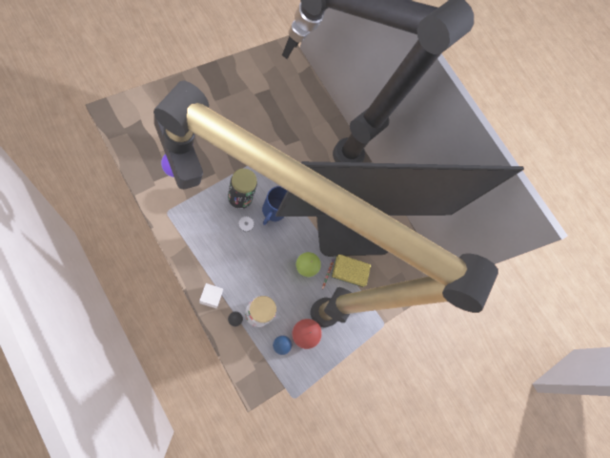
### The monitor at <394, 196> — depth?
I'd say 3.6 feet.

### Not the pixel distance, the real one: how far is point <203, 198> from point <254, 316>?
It comes to 1.2 feet.

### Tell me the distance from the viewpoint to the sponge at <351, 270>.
Its depth is about 4.3 feet.

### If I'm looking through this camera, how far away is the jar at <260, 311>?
Estimated at 3.7 feet.

